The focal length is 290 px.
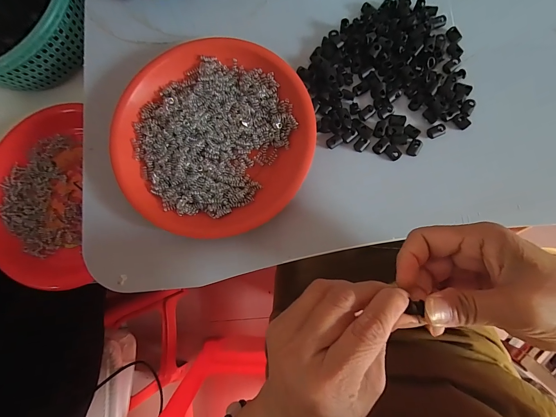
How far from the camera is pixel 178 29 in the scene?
0.322m

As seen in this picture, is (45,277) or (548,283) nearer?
(548,283)

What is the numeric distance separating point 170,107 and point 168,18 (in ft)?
0.384

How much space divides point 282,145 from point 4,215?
1.198 feet

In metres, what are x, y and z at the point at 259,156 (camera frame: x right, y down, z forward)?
(-0.018, -0.052, 0.293)

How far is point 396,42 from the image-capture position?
288mm

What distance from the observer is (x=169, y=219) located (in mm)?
271

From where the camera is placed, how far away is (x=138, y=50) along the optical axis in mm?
319

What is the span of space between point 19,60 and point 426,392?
1.809 ft

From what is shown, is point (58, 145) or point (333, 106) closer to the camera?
point (333, 106)

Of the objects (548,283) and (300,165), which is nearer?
(548,283)

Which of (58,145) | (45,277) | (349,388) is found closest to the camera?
(349,388)

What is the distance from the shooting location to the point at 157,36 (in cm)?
32.1

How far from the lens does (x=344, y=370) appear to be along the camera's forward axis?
0.149 m

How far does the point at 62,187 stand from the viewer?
0.378 meters

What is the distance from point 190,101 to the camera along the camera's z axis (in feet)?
0.956

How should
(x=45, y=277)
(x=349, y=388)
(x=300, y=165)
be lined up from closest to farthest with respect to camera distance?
(x=349, y=388) → (x=300, y=165) → (x=45, y=277)

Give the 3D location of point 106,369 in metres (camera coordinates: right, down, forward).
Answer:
(-0.320, 0.300, 0.542)

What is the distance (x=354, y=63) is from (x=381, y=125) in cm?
7.1

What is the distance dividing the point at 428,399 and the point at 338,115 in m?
0.281

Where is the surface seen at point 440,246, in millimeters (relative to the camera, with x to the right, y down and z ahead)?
(114, 27, 203)

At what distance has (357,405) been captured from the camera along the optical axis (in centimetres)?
16.9

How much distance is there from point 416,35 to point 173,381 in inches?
39.65
